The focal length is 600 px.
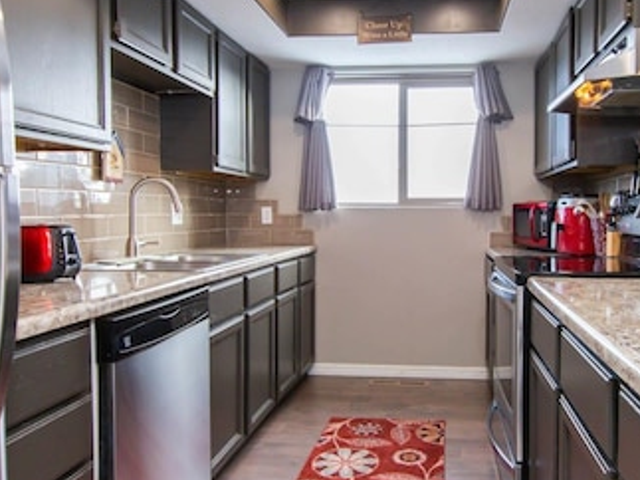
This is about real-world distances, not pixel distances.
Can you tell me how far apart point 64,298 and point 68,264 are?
1.46 feet

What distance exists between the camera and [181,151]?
11.5 ft

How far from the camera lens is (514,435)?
2044 mm

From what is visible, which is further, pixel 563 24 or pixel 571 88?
pixel 563 24

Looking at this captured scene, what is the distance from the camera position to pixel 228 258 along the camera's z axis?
122 inches

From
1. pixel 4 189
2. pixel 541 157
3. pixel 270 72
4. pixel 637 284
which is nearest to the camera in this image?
pixel 4 189

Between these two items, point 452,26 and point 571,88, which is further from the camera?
point 452,26

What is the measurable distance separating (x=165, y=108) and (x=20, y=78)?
5.13 feet

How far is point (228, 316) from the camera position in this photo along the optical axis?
8.76 ft

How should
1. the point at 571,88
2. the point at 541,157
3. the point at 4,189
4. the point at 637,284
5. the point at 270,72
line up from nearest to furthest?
the point at 4,189 → the point at 637,284 → the point at 571,88 → the point at 541,157 → the point at 270,72

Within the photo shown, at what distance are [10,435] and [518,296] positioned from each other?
58.2 inches

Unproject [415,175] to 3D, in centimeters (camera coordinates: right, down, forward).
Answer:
(70, -46, 428)

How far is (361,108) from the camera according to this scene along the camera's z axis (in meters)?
4.38

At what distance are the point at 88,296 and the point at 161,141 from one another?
1901 millimetres

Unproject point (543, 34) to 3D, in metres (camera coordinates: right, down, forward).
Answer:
(1.29, -1.18, 3.33)

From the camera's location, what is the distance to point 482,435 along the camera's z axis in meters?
2.98

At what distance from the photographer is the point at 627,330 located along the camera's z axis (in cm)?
106

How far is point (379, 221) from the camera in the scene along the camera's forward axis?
4.26 m

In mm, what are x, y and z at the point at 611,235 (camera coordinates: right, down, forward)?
(1325, -26, 2539)

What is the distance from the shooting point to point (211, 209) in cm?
425

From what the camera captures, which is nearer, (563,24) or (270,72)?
(563,24)

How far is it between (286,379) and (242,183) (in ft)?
4.95

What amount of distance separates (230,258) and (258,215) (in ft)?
4.53
